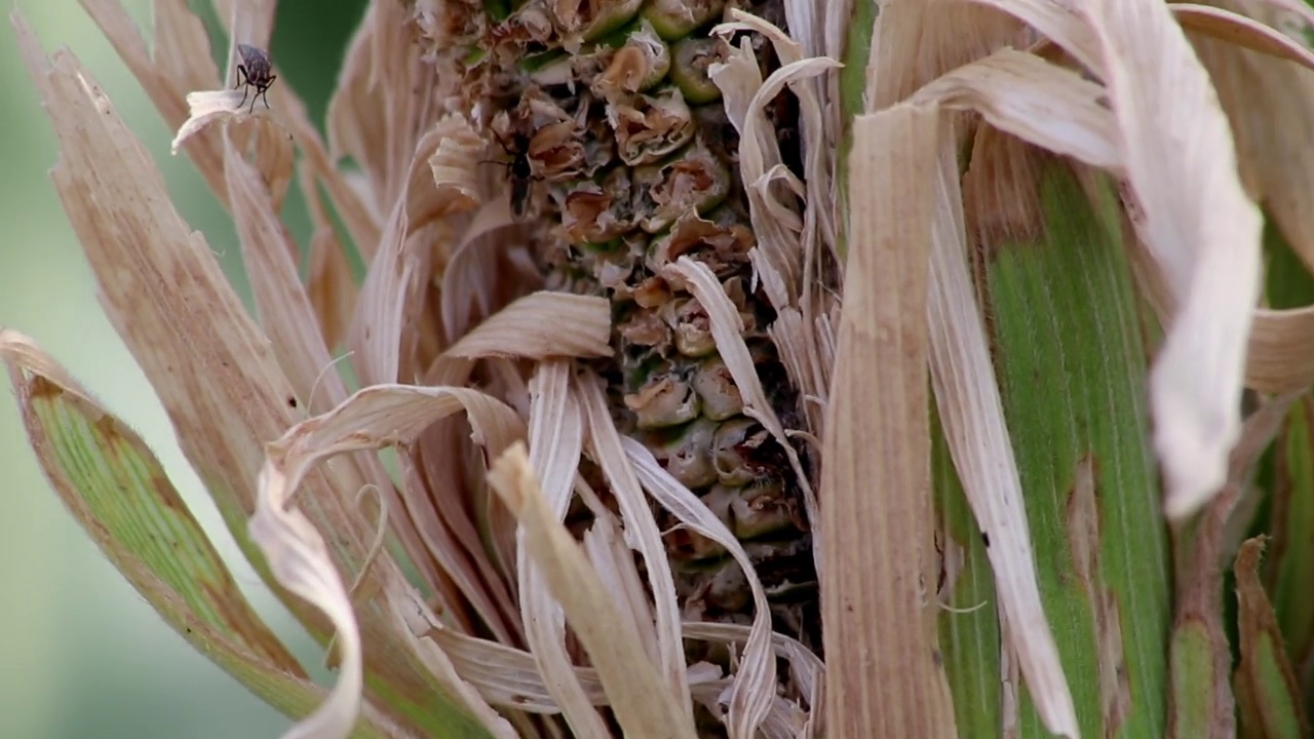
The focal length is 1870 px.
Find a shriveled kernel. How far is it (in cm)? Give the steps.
Location: (680, 187)
Endpoints: (636, 209), (724, 164)
Apparent size = √((724 - 636)² + (209 - 164)²) = 99 px
Real size ≈ 1.0 cm
Depth = focal length × real size / apparent size = 1870 × 1.0 / 99 = 18.9 cm
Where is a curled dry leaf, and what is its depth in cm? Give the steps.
Location: (986, 453)
Endpoints: (943, 121), (1054, 731)
Apparent size = √((1054 - 943)² + (731 - 121)²) = 620 px
Real size ≈ 5.8 cm
Depth = focal length × real size / apparent size = 1870 × 5.8 / 620 = 17.5 cm
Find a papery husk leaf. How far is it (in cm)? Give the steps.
Location: (154, 313)
Endpoints: (17, 18), (312, 623)
Apparent size = √((312 - 17)² + (623 - 18)²) = 673 px
Real size ≈ 7.3 cm
Depth = focal length × real size / apparent size = 1870 × 7.3 / 673 = 20.3 cm
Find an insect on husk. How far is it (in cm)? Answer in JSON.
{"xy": [517, 172], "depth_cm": 21.1}
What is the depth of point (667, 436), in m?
0.198
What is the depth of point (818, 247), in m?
0.192
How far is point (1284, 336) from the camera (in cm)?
18.0
